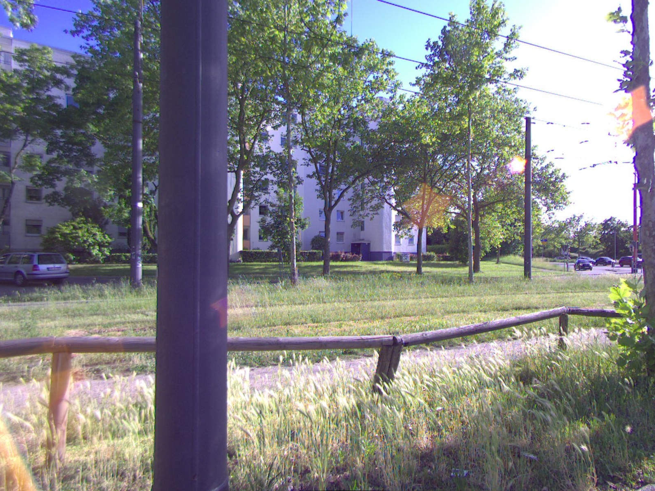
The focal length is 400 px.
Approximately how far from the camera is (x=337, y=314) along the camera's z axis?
8.78m

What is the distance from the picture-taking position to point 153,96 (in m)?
1.86

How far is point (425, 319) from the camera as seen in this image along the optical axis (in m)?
8.02

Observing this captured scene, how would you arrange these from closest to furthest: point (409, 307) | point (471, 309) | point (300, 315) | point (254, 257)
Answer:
point (300, 315)
point (471, 309)
point (409, 307)
point (254, 257)

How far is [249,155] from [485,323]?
1831cm

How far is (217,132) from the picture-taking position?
2.09 metres

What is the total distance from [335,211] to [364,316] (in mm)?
48135

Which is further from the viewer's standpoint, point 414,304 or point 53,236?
point 53,236

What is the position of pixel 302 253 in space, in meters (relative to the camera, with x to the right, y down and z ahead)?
(-2.66, 0.90, 44.58)

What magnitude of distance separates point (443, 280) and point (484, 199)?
24.6 meters

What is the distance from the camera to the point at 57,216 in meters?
37.3

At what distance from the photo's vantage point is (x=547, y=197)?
34.0 meters

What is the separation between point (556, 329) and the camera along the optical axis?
23.9 ft

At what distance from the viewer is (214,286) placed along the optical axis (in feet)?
44.9

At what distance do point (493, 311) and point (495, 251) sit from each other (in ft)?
160

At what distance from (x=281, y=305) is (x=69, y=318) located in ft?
14.6

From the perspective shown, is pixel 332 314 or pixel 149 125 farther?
pixel 332 314

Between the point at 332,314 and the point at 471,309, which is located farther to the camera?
the point at 471,309

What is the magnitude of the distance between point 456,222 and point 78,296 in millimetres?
44344

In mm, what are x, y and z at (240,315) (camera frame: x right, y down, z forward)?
(-1693, 1336, 8075)

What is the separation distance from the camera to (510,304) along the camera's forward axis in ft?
34.3

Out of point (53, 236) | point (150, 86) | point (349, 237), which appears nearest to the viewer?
point (150, 86)

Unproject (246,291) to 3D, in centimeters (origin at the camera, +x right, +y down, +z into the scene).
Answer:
(-229, 127, 1165)
